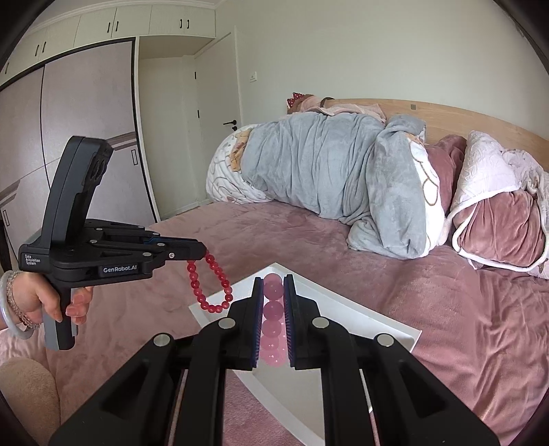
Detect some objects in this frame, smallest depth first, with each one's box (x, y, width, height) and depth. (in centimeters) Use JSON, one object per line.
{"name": "white tray", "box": [189, 263, 232, 183], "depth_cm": 23.4}
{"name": "gray blanket", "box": [241, 112, 186, 146], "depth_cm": 65.4}
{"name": "white quilted blanket", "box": [206, 125, 66, 79], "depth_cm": 97.2}
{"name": "white door", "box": [196, 33, 45, 132], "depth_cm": 193.9}

